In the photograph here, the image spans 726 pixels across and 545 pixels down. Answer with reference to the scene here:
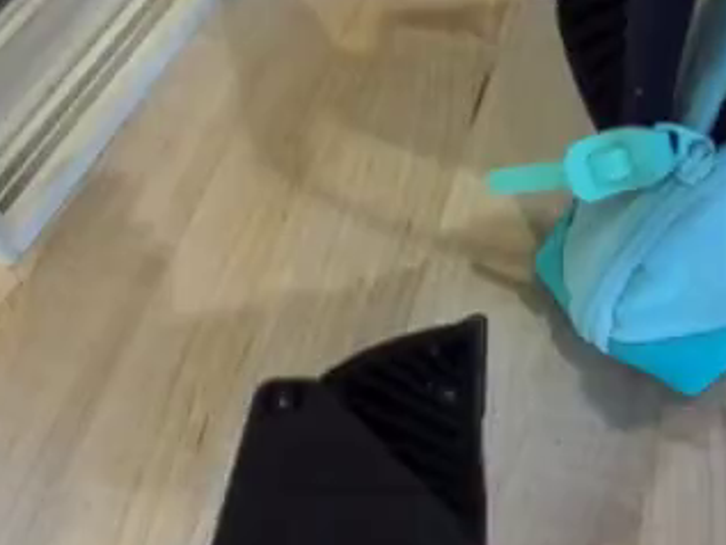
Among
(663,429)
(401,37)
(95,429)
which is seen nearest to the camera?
(663,429)

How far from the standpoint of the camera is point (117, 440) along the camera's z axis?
0.942 feet

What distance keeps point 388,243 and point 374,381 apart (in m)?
0.156

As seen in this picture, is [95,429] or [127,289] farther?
[127,289]

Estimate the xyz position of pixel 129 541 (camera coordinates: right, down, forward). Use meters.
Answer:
(-0.071, 0.083, 0.269)

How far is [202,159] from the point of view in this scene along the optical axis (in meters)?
0.348

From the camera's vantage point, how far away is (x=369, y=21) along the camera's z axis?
382mm

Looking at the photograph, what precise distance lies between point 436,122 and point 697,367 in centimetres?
15.0

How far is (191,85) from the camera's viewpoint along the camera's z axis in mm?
369

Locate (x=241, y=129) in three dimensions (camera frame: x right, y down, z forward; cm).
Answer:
(-4.8, -5.8, 35.4)

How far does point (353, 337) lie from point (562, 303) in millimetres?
75

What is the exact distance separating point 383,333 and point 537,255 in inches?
2.56

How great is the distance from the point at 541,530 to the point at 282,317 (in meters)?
0.117

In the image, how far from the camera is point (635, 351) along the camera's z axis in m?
0.262

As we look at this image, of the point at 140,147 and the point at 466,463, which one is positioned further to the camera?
the point at 140,147

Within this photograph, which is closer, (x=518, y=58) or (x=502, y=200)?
(x=502, y=200)

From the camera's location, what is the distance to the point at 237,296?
1.025ft

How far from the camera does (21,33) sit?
0.330m

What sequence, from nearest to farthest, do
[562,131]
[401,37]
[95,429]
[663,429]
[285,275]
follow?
[663,429], [95,429], [285,275], [562,131], [401,37]

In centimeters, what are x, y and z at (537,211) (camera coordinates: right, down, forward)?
(6.8, -2.4, 31.9)

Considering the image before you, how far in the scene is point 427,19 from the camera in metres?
0.381

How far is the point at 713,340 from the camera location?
0.260m

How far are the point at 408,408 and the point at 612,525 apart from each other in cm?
12.9
